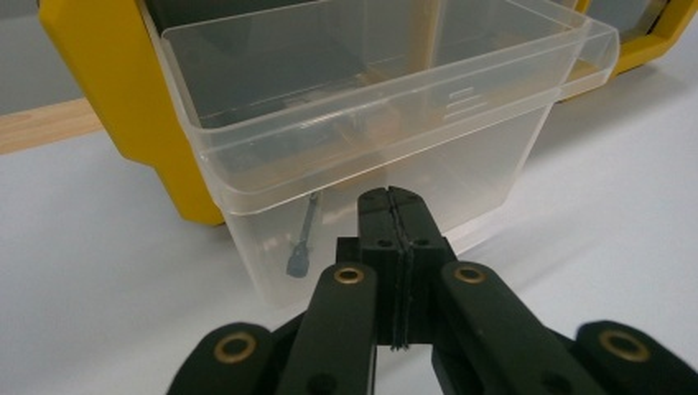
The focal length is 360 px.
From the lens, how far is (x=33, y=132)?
0.28 meters

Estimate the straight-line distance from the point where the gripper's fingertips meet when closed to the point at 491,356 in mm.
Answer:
65

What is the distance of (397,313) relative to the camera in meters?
0.08

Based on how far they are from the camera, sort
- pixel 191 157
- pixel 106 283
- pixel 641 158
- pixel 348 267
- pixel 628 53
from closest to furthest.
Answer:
1. pixel 348 267
2. pixel 191 157
3. pixel 106 283
4. pixel 641 158
5. pixel 628 53

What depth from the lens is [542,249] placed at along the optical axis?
176mm

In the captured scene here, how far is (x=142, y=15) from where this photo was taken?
0.11 meters

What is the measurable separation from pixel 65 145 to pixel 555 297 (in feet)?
0.98

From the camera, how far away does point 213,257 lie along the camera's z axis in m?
0.17

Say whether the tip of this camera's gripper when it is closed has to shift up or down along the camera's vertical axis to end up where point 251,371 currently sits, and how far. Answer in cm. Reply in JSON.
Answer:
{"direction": "down", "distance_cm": 1.8}

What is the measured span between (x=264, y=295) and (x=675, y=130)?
28.9cm

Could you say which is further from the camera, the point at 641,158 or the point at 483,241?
the point at 641,158

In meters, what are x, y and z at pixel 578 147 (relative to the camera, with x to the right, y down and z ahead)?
(0.148, -0.033, 0.230)

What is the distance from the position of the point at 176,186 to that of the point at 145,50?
0.06 metres

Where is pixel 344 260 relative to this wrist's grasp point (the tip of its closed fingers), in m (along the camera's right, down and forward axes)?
(-0.011, 0.007, -0.031)

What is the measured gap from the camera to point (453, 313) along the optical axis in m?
0.07

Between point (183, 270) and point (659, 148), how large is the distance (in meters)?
0.29

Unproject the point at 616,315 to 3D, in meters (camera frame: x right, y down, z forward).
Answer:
(0.116, 0.051, 0.154)

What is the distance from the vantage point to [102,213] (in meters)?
0.19

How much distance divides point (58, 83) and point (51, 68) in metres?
0.05

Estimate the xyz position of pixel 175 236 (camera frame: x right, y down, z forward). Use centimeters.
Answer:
(-8.9, 2.0, 18.2)

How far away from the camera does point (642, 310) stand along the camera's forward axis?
155 mm

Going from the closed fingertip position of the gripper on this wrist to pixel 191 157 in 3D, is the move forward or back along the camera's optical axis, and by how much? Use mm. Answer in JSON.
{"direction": "forward", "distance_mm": 30}

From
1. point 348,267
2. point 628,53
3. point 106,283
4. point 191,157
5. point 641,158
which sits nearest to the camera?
point 348,267

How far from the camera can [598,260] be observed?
0.17 meters

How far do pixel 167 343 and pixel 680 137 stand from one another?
0.33 m

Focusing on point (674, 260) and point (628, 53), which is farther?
point (628, 53)

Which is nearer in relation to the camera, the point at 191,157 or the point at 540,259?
the point at 191,157
